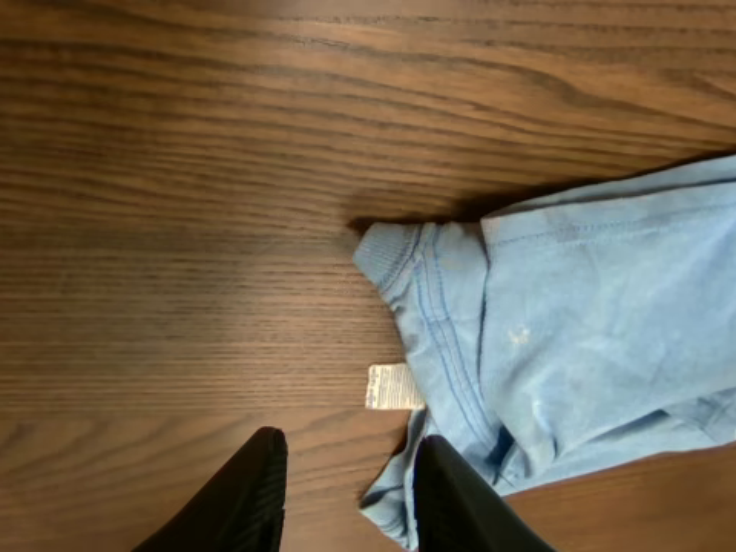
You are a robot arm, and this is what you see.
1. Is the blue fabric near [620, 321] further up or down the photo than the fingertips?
up
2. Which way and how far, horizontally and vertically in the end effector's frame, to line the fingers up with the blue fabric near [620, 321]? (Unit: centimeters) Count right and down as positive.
11.5, 3.8
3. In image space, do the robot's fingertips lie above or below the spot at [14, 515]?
above
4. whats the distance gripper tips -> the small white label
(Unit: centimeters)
14.3
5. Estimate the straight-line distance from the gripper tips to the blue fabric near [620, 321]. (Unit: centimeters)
16.5
